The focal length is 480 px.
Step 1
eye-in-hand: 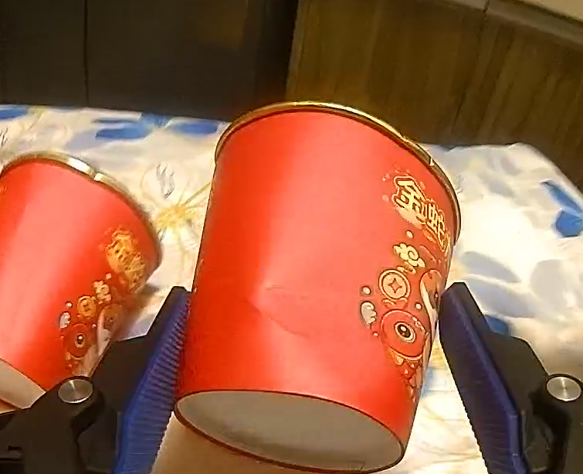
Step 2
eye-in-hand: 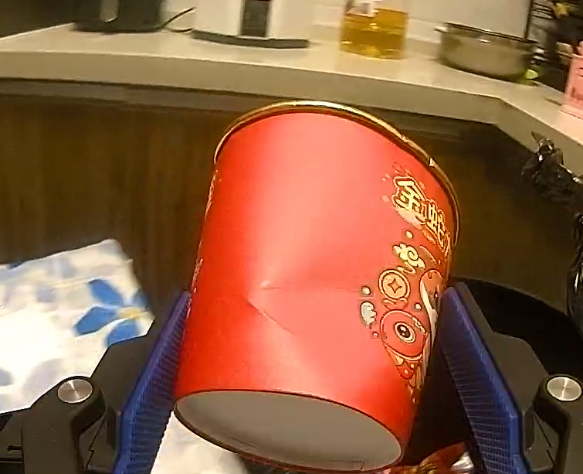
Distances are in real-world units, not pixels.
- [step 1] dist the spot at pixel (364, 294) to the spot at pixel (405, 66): 73.9 centimetres
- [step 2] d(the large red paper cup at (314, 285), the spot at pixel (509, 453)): 4.8 centimetres
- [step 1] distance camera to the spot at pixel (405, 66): 74.9 centimetres
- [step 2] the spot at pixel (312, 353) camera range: 8.4 centimetres
